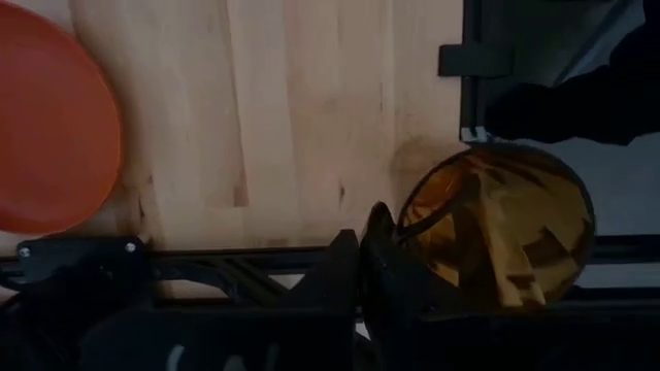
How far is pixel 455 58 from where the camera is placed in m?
0.28

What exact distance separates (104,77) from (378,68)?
0.23m

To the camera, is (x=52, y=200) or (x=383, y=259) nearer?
(x=383, y=259)

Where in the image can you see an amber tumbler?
[500, 232]

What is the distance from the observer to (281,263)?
31.7 centimetres

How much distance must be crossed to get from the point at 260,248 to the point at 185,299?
0.09 m

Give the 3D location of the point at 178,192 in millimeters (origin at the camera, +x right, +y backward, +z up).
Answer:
(-145, -315, -3)

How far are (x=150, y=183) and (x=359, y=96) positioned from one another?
0.691 feet

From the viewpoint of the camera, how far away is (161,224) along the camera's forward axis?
32.1 cm

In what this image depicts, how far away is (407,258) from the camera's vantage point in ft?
0.27

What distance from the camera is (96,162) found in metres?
0.29

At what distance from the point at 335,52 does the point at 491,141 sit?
0.16 metres

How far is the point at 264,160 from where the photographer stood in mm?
309

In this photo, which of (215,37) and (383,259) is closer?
(383,259)

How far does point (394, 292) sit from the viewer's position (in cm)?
6.9

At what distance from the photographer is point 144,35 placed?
0.28 metres

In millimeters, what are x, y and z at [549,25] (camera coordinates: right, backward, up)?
(186, -283, 140)
